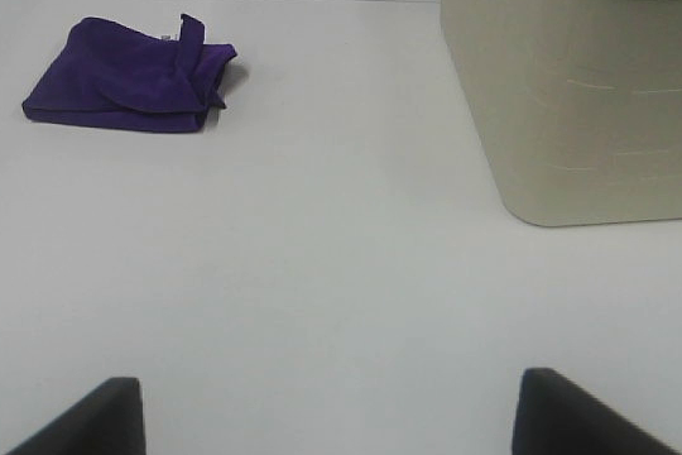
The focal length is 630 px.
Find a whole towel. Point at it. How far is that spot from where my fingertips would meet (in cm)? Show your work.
Where the fingertips would meet: at (326, 419), depth ≈ 12.0 cm
Whole towel: at (118, 77), depth ≈ 55.7 cm
Forward = object depth - fingertip depth = 55.7 - 12.0 = 43.7 cm
Right of the fingertips ≈ -18.1 cm
Down from the fingertips ≈ -18.6 cm
Total distance = √(forward² + right² + down²) = √(43.7² + (-18.1)² + (-18.6)²) = 50.8 cm
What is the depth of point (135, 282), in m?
0.432
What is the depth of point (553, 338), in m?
0.407
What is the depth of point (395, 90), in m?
0.575
